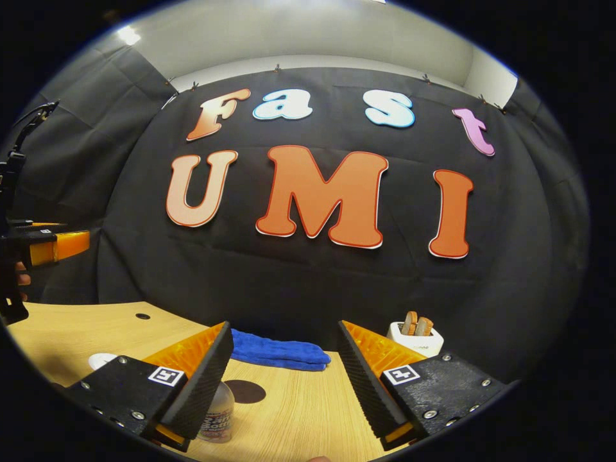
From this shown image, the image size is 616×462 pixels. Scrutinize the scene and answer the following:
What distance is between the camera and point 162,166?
585 mm

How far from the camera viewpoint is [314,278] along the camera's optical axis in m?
0.45

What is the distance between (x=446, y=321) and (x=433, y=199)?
338 mm

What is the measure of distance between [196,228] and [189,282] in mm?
182

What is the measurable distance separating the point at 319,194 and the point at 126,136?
3.158ft

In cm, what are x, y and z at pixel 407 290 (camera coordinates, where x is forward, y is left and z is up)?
(41.0, -22.9, -14.8)

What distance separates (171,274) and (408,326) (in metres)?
0.64

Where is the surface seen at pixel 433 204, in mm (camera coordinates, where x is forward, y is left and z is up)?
(429, -307, 74)

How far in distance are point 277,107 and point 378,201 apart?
503 millimetres

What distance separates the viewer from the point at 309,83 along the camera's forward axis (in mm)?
613

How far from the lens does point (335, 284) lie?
0.44 m

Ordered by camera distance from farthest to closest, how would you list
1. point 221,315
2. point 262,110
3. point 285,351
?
point 262,110
point 221,315
point 285,351

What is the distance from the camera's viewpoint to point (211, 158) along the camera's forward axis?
21.60 inches

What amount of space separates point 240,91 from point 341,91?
43.3 centimetres

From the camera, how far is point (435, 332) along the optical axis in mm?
288

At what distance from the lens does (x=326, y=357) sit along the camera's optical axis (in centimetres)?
34.8

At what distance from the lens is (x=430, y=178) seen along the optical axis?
444mm

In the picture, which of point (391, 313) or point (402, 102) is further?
point (402, 102)

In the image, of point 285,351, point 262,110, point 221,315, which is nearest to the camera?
point 285,351

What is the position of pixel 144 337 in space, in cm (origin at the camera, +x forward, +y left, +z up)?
(29.9, 36.9, -28.3)

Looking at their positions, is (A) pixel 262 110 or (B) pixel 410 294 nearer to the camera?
(B) pixel 410 294

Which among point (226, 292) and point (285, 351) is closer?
point (285, 351)

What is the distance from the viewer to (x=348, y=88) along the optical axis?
0.57 m
